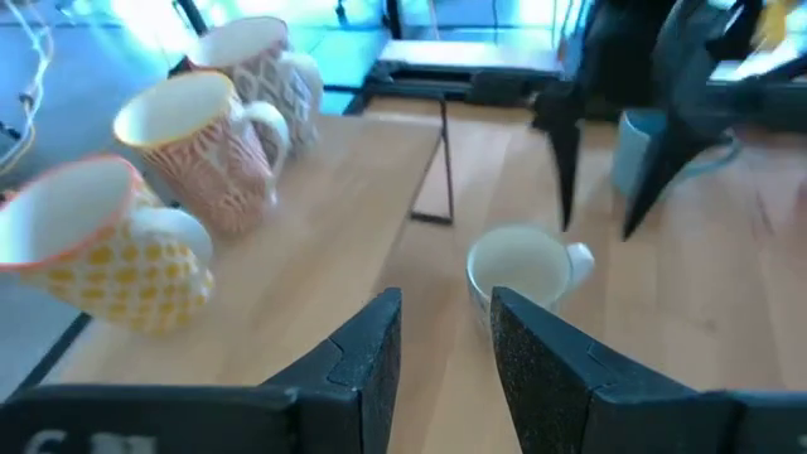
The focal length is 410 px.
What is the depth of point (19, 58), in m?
2.81
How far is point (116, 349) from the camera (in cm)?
29.2
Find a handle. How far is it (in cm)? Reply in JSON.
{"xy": [701, 169], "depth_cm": 45.8}
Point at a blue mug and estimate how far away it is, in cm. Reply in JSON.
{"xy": [637, 131], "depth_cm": 42.7}
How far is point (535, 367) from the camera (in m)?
0.08
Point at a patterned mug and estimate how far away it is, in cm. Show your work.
Location: (105, 247)
Edge pixels: (78, 307), (140, 177)
Size in the image = √((140 - 78)² + (307 - 177)²) = 144 px
Actual size ≈ 8.2 cm
Depth = focal length · actual size / size in the image = 410 · 8.2 / 144 = 23.3 cm
